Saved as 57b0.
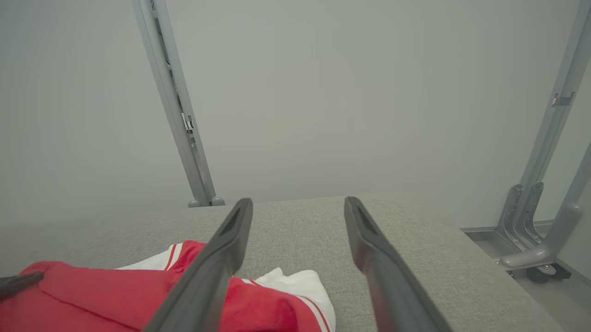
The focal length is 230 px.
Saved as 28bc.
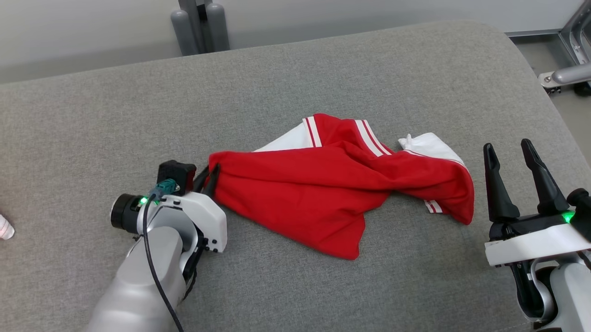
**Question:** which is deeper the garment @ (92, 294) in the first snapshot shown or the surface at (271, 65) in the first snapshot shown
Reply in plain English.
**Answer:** The surface at (271, 65) in the first snapshot shown is farther.

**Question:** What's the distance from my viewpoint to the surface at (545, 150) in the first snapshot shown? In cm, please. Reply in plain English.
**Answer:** That's 58.7 cm.

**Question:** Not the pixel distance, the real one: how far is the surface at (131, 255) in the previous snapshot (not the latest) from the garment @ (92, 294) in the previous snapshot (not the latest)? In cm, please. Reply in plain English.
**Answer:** 9.9 cm

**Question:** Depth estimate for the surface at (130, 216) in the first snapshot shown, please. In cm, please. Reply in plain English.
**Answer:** It's 42.2 cm away.

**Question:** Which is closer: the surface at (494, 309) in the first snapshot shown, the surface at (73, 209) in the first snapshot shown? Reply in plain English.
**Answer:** Pretty sure it's the surface at (494, 309) in the first snapshot shown.

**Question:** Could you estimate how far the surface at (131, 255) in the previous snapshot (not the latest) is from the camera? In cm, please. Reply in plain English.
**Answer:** Depth: 30.0 cm.

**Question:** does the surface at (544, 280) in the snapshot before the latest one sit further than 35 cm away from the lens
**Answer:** yep

